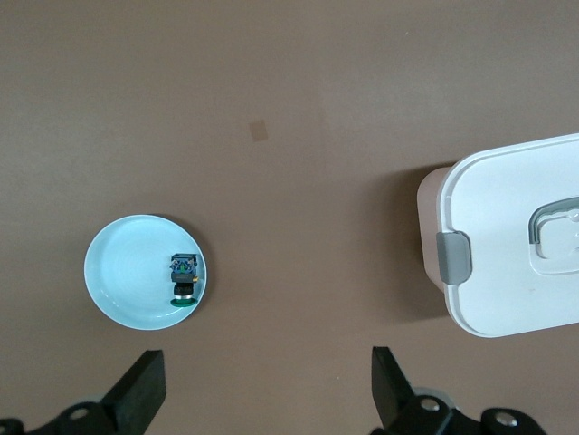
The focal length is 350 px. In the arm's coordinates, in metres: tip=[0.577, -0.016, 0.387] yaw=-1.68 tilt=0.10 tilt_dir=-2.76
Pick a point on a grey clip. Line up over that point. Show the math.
Grey clip: at (452, 256)
Spot straight below the gripper: (274, 218)
Error right in the image ≈ 0.214 m
Error up in the image ≈ -0.030 m
Image right, in the arm's axes = (cos(yaw), sin(yaw)) = (cos(-1.68), sin(-1.68)) = (-0.109, -0.994)
Image up, in the arm's axes = (-sin(yaw), cos(yaw)) = (0.994, -0.109)
Move = error right × image right + error up × image up = 0.214 × (-0.109, -0.994) + (-0.030) × (0.994, -0.109) = (-0.053, -0.209) m
New position = tip + move = (0.577, -0.016) + (-0.053, -0.209) = (0.524, -0.225) m
Distance to move = √((-0.053)² + (-0.209)²) = 0.216 m
Lined up already (within 0.02 m)? 0.216 ≥ 0.02, so no
